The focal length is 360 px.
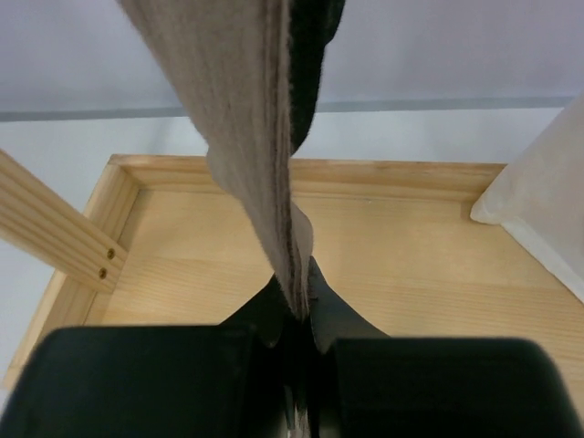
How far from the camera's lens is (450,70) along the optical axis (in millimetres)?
425

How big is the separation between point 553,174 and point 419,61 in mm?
225

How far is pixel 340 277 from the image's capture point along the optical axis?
1.103 ft

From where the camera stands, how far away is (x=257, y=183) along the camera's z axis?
66 mm

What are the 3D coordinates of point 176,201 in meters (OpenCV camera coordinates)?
(-0.137, -0.021, 0.407)

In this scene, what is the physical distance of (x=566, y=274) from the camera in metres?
0.305

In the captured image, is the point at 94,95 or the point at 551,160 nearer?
the point at 551,160

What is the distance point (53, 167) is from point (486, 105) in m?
0.562

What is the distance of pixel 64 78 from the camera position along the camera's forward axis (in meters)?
0.492

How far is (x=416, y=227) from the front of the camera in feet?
1.155

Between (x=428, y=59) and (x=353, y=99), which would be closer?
(x=428, y=59)

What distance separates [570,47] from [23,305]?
2.139 ft

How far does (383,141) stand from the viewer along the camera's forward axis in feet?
1.382

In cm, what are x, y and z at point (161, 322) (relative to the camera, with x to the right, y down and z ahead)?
(-12.7, 9.7, 33.6)

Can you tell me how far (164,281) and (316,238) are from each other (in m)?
0.158

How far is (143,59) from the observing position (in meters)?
0.452

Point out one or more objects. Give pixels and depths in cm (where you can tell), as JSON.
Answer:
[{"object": "brown sock", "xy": [246, 137], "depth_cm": 6.1}, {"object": "black sock", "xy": [310, 55]}]

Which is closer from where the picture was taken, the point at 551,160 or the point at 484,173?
the point at 551,160
